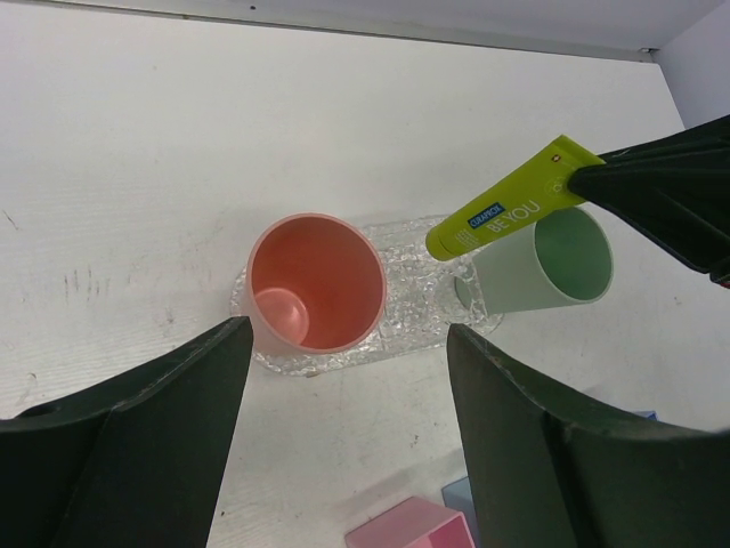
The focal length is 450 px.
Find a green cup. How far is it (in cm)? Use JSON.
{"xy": [556, 263], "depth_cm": 42.0}
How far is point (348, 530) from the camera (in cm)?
36.6
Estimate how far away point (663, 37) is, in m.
0.744
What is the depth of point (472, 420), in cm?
11.2
